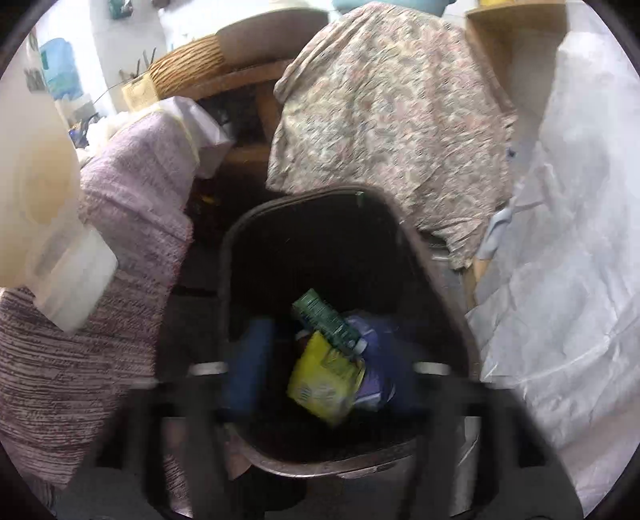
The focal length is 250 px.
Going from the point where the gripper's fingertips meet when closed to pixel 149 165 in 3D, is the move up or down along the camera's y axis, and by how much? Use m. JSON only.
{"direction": "up", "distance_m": 0.113}

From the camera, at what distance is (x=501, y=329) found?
324mm

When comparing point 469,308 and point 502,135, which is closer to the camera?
point 502,135

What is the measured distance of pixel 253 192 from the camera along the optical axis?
741mm

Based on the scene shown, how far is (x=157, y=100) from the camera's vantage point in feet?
2.16

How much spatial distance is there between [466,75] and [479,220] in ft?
1.21

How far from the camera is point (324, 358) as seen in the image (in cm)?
34.5

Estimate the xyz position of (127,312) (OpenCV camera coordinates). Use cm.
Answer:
(-12.7, 3.6, 12.1)

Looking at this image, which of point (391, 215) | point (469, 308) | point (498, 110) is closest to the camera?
point (391, 215)

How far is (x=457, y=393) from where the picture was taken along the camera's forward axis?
0.210 ft

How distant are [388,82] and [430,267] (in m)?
0.40

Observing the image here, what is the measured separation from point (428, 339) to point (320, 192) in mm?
217

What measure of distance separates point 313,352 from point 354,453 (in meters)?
0.21

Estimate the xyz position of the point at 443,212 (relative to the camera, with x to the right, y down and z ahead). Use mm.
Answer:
(321, -120, 578)

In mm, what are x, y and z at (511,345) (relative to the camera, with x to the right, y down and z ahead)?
(306, 140, 288)

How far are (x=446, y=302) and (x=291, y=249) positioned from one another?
9.09 inches

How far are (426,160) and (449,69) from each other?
0.710 feet

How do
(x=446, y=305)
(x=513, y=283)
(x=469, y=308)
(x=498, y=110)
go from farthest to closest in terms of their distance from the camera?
(x=469, y=308)
(x=498, y=110)
(x=513, y=283)
(x=446, y=305)

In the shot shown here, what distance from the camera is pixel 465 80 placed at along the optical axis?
0.33 m

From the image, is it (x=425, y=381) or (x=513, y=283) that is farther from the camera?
(x=513, y=283)

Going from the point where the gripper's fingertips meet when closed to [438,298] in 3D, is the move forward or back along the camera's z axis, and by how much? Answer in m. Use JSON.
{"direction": "forward", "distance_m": 0.062}

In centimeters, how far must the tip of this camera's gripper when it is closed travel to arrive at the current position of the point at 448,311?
11.6

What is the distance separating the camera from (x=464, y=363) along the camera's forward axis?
0.501ft

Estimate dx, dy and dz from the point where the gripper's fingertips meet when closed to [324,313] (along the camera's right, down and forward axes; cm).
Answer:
(0.5, 5.2, 26.1)

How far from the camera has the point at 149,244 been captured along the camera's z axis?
5.37 inches

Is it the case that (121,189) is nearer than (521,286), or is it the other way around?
(121,189)

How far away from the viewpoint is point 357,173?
57.0cm
